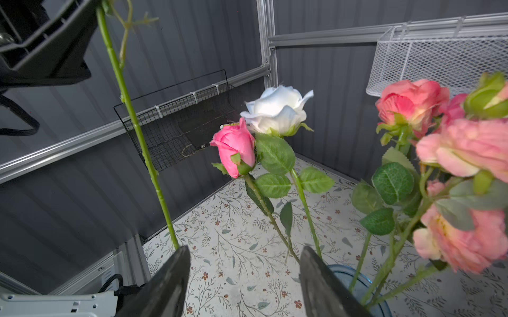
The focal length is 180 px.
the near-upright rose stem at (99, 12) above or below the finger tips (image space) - above
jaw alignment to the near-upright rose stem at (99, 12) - 9.7 centimetres to the left, then 11.4 centimetres up
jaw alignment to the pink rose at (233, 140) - 1.0 centimetres to the left, then 1.1 centimetres up
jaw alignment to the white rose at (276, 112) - 3.6 centimetres to the right, then 4.0 centimetres up
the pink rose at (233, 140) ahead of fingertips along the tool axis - 12.4 centimetres
